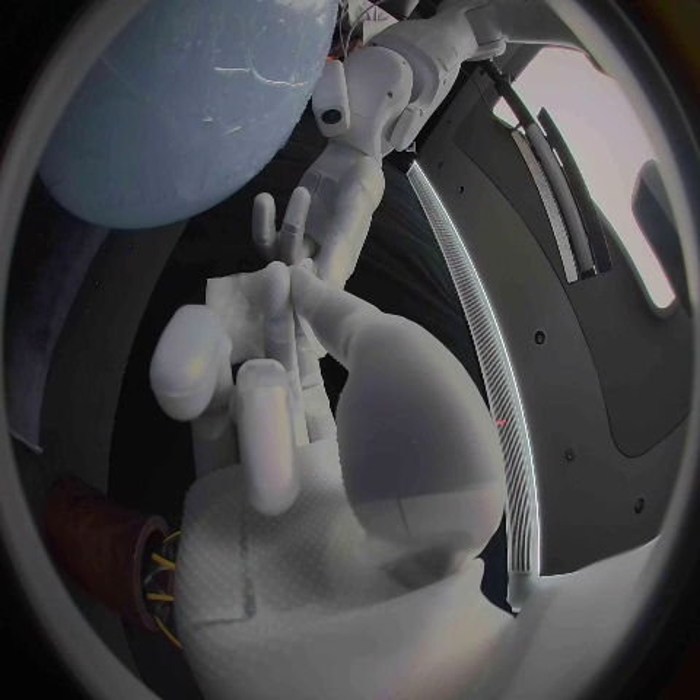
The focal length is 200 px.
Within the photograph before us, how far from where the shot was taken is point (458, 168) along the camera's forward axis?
153.3 cm

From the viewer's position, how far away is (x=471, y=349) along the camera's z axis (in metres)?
1.376

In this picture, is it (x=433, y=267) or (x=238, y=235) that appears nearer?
(x=238, y=235)

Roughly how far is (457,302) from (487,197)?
838mm

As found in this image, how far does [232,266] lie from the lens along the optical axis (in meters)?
0.616

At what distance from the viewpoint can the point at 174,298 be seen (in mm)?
464

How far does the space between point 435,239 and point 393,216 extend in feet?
2.055

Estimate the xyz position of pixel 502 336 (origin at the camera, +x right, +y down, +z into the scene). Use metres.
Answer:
(1.158, -0.075, 1.168)

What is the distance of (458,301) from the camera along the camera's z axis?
1541 millimetres

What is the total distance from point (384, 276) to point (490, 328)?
3.055 ft

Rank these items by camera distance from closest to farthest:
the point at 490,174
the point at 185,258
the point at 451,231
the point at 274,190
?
the point at 185,258 < the point at 274,190 < the point at 490,174 < the point at 451,231

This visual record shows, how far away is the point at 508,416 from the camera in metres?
1.046

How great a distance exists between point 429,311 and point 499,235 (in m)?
0.865

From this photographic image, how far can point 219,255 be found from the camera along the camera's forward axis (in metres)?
0.599

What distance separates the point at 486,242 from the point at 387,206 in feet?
2.911

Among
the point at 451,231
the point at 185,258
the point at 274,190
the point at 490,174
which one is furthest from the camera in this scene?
the point at 451,231

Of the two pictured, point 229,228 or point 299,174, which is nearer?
point 229,228

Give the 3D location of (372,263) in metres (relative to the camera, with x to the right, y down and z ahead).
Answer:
(0.158, -0.392, 1.072)

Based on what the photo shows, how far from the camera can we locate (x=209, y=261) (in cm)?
57.0

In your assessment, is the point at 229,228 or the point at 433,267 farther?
the point at 433,267

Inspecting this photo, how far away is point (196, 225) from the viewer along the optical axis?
1.902 ft

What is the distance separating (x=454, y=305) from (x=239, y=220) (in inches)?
61.39

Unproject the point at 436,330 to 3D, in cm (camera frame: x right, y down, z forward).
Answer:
(59.0, -9.5, 117.8)
